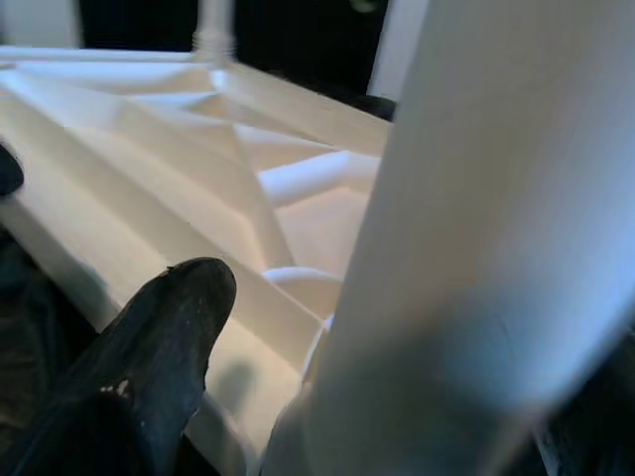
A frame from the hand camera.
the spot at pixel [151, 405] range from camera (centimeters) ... 6
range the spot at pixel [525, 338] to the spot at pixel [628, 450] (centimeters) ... 3
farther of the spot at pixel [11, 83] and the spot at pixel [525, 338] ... spot at pixel [11, 83]
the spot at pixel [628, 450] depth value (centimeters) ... 6
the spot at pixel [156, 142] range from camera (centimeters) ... 26
